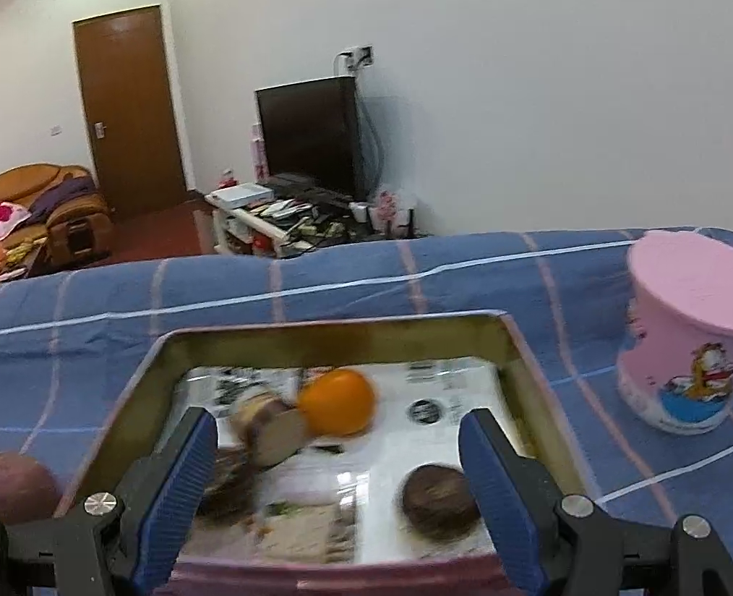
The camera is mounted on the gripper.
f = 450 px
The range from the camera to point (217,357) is 10 inches.
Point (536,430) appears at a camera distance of 8 inches.
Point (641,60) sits 28 inches from the camera.
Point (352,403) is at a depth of 9 inches.
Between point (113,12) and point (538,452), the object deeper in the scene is point (113,12).
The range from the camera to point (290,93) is 65 inches.
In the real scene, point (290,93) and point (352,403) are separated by 67 inches, point to point.
